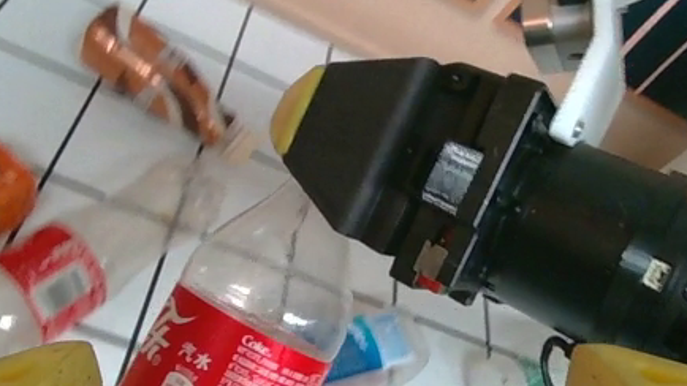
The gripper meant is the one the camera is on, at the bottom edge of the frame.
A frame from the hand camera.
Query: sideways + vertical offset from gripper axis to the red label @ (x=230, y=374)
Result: Left by 3.1 centimeters; down by 7.5 centimeters.
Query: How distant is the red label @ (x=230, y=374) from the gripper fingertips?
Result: 10.7 centimeters.
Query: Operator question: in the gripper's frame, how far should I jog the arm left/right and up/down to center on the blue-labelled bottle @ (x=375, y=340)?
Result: Right by 3.3 centimeters; down by 24.4 centimeters.
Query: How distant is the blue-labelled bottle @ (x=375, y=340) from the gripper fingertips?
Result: 35.9 centimeters.
